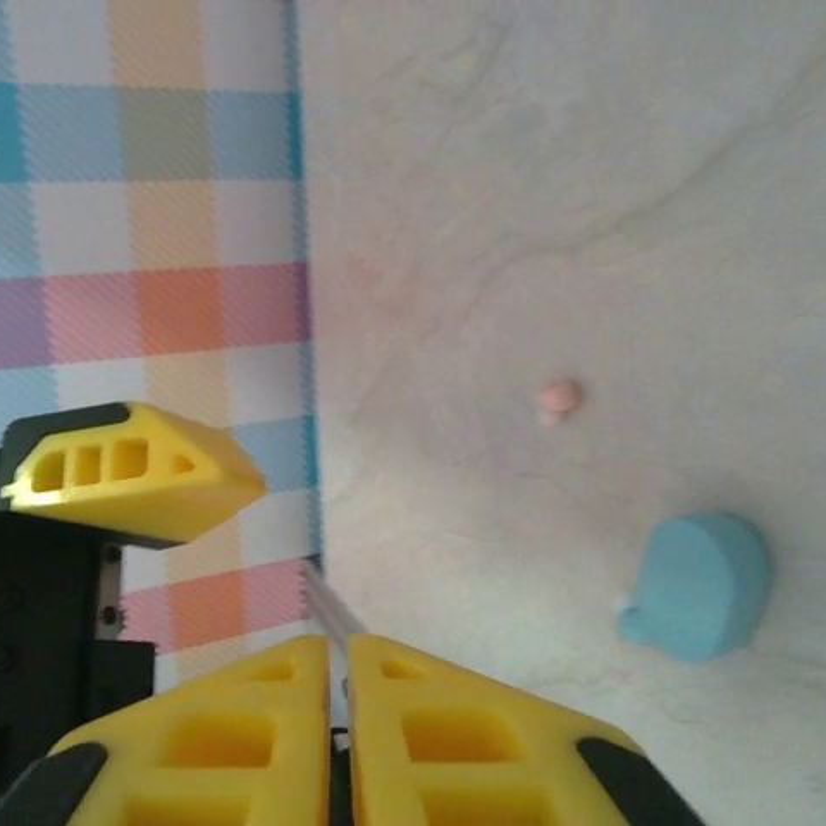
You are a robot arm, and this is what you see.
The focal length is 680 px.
How far does the light blue oval plastic case at (x=702, y=589) extend at its longest? Measure in inches.
Answer:
2.3
